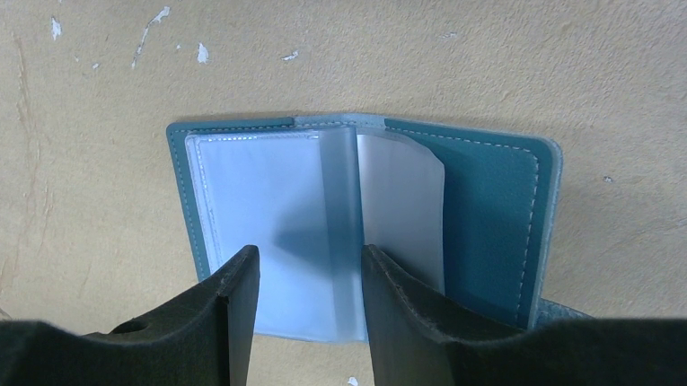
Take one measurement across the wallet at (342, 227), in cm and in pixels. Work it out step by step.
Physical size ≈ 14.8 cm
Edge pixels: (188, 235), (553, 217)
Size in the image = √((553 − 188)² + (235 − 217)²) = 365 px
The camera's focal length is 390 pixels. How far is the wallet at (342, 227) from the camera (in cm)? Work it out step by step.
Depth = focal length × physical size ÷ size in the image = 390 × 14.8 ÷ 365 = 15.8 cm
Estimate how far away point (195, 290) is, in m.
0.099
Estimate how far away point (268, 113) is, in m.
0.154
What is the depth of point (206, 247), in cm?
18.1
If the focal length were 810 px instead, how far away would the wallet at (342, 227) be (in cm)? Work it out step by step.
Depth = focal length × physical size ÷ size in the image = 810 × 14.8 ÷ 365 = 32.8 cm
